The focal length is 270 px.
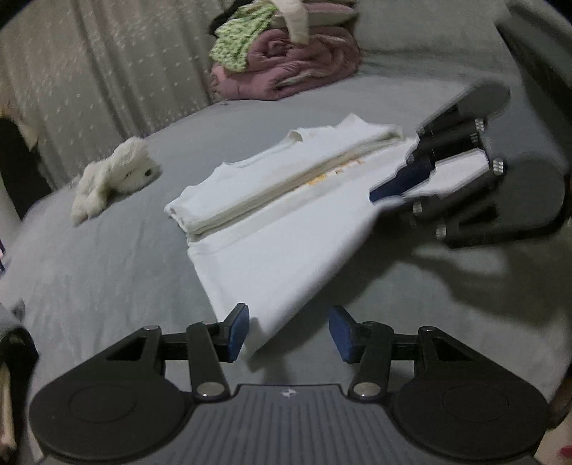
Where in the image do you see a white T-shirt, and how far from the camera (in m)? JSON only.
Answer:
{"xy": [271, 229], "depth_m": 0.267}

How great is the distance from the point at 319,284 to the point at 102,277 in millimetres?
298

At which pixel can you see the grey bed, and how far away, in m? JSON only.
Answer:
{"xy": [107, 272], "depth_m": 0.304}

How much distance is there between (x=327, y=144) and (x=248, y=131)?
330mm

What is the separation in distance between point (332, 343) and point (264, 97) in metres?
1.040

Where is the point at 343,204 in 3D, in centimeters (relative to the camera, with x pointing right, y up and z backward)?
(5.8, 4.4, -27.1)

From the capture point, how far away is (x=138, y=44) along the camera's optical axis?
1577mm

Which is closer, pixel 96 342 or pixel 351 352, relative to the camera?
pixel 351 352

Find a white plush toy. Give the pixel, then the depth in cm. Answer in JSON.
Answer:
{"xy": [114, 175], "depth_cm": 49.9}

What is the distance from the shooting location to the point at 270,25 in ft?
2.680

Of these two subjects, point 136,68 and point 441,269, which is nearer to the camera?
point 441,269

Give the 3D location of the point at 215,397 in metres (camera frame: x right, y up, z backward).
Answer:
(-0.018, -0.037, -0.057)

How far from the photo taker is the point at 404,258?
20.4 centimetres

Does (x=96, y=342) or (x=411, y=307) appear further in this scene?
(x=96, y=342)

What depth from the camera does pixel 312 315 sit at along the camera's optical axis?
18.6 cm

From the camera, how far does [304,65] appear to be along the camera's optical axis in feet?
2.994

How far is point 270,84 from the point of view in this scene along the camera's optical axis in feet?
2.943

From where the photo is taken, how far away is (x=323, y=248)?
22.0 centimetres

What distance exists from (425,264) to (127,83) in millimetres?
2636

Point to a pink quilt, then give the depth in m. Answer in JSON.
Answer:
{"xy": [286, 68], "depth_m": 0.890}

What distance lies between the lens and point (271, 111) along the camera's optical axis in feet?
2.513
